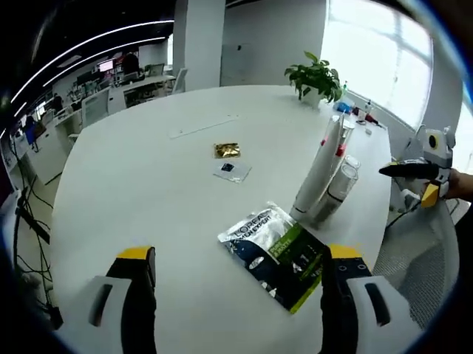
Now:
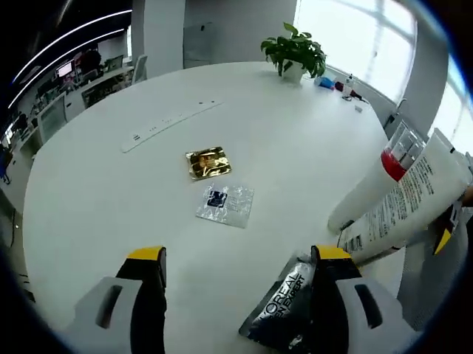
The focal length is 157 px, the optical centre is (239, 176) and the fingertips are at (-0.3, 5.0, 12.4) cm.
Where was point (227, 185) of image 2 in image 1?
[235, 162]
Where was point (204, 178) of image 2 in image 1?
[222, 158]
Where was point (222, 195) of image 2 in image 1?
[231, 166]
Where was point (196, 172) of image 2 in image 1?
[219, 154]
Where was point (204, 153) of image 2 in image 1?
[226, 145]
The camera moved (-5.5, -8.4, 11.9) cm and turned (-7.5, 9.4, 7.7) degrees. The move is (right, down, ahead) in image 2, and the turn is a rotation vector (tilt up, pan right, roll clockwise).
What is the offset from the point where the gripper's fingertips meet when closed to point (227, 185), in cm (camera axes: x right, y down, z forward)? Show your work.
Match in image 1: (235, 162)
Lens distortion: small
Without the rotation = (235, 162) rotated by (7.5, -9.4, -7.7) degrees = (205, 143)
Disparity in y = 143 - 185 = -42 px
Pixels from centre = 143 - 176 = -33 px
Depth = (focal length · move down - pixels from centre · move ahead) / disparity = (157 · (-8.4) - (-33) · 11.9) / (-42) = (-1318.8 - (-392.7)) / (-42) = -926.1 / (-42) = 22.1 cm
Right of the camera = (x - centre x) · depth / focal length = (227 - 239) · 22.1 / 157 = -1.7 cm
Down from the camera = (y - centre y) · depth / focal length = (185 - 176) · 22.1 / 157 = 1.3 cm
Offset = (right, down, depth) - fingertips = (-1.7, 1.3, 22.1) - (-0.3, 5.0, 12.4) = (-1.4, -3.7, 9.7) cm
Between the fingers? no
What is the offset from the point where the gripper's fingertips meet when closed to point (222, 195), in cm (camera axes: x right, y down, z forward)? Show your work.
Match in image 1: (231, 166)
Lens distortion: small
Without the rotation = (231, 166) rotated by (7.5, -9.4, -7.7) degrees = (202, 148)
Disparity in y = 148 - 195 = -47 px
Pixels from centre = 148 - 176 = -28 px
Depth = (focal length · move down - pixels from centre · move ahead) / disparity = (157 · (-8.4) - (-28) · 11.9) / (-47) = (-1318.8 - (-333.2)) / (-47) = -985.6 / (-47) = 21.0 cm
Right of the camera = (x - centre x) · depth / focal length = (222 - 239) · 21.0 / 157 = -2.3 cm
Down from the camera = (y - centre y) · depth / focal length = (195 - 176) · 21.0 / 157 = 2.5 cm
Offset = (right, down, depth) - fingertips = (-2.3, 2.5, 21.0) - (-0.3, 5.0, 12.4) = (-2.0, -2.5, 8.6) cm
Between the fingers? no
